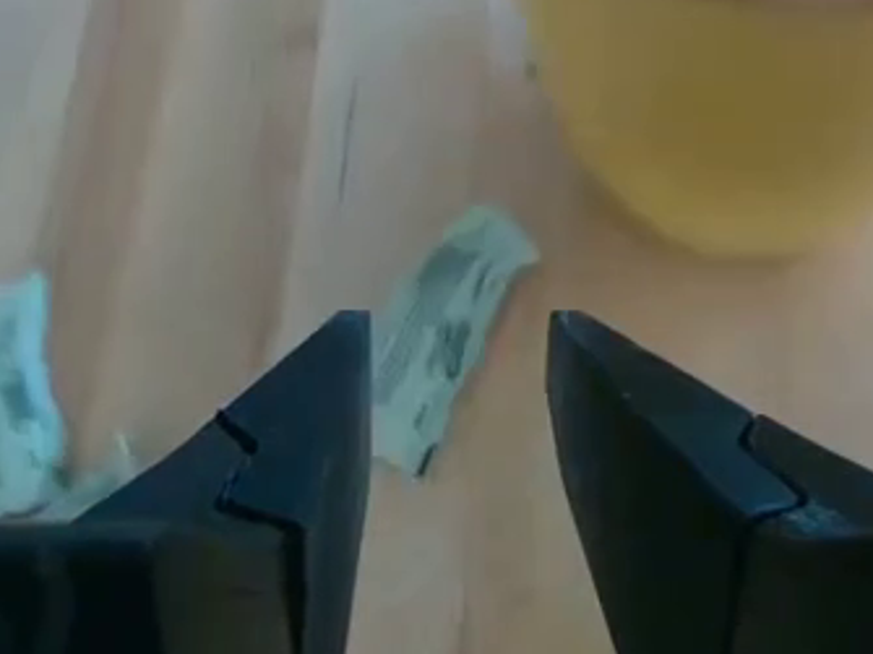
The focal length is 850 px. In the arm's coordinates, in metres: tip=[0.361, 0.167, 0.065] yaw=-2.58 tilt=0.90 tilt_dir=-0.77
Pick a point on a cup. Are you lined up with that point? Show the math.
Cup: at (775, 95)
Spot straight below the gripper: (549, 470)
Offset right in the picture: about 0.040 m
Offset up in the picture: about 0.027 m
Picture right, in the arm's axes = (cos(yaw), sin(yaw)) = (cos(-2.58), sin(-2.58)) = (-0.846, -0.533)
Picture up, in the arm's axes = (-sin(yaw), cos(yaw)) = (0.533, -0.846)
Move = offset right * picture right + offset up * picture up = 0.040 * (-0.846, -0.533) + 0.027 * (0.533, -0.846) = (-0.019, -0.044) m
Target = tip + move = (0.361, 0.167) + (-0.019, -0.044) = (0.342, 0.123) m
Distance to move = sqrt((-0.019)^2 + (-0.044)^2) = 0.048 m
Lined up (within 0.02 m)? 0.048 >= 0.02, so no
